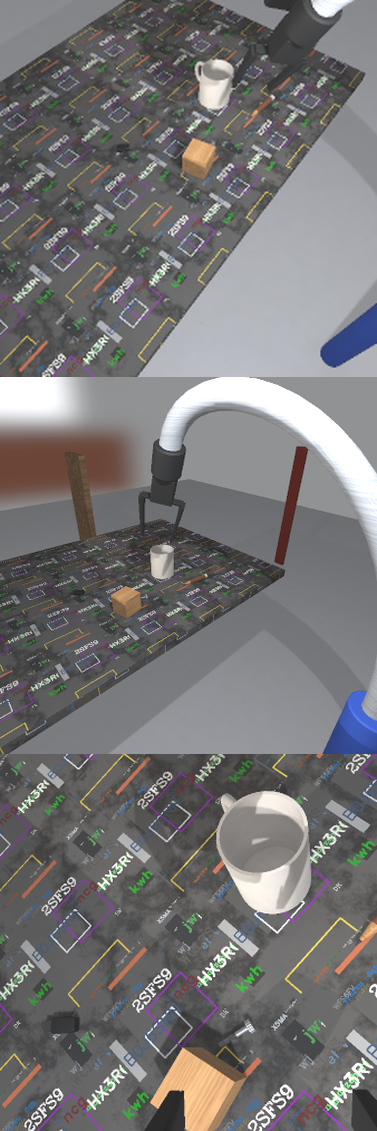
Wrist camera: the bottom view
Input: Is the block positioned to the left or right of the gripper in this frame?
Output: Left.
Input: In the wrist-mounted camera's frame, is an up or a down shift needed to point at the mug?
Output: Up.
Input: tool tip to the plug, distance please
Output: 33.8 centimetres.
Input: How far from the tips of my gripper is the bolt at (239, 1033)?
Output: 22.5 centimetres.
Input: Camera distance of the mug?
Output: 41.4 centimetres.
